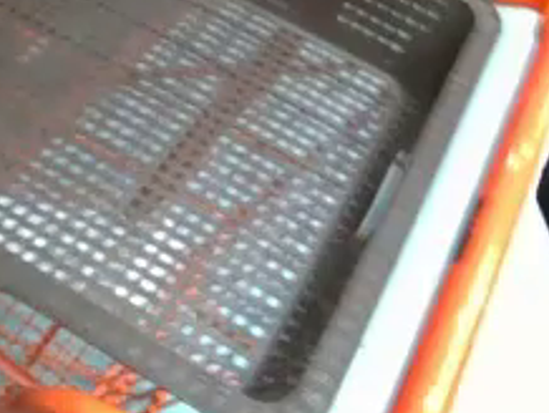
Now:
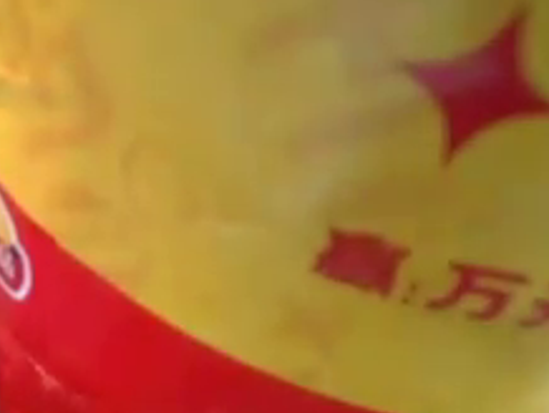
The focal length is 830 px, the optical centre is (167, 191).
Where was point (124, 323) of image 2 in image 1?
out of view
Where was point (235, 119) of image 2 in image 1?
out of view
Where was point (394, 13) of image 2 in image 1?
out of view
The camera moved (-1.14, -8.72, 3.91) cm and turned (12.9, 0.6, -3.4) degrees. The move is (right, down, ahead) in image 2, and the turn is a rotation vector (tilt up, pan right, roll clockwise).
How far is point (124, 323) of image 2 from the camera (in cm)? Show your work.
Match in image 1: out of view, so can't triangulate
Depth ≈ 5.7 cm
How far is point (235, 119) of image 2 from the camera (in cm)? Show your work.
Match in image 1: out of view, so can't triangulate
Depth ≈ 4.5 cm
